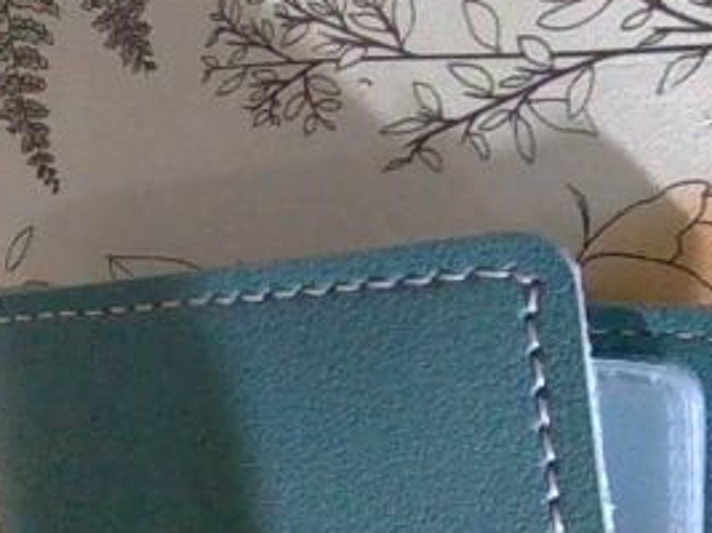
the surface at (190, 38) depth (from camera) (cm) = 11
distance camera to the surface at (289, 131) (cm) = 11
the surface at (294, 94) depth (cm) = 11
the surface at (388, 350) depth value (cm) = 9
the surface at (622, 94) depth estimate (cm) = 9
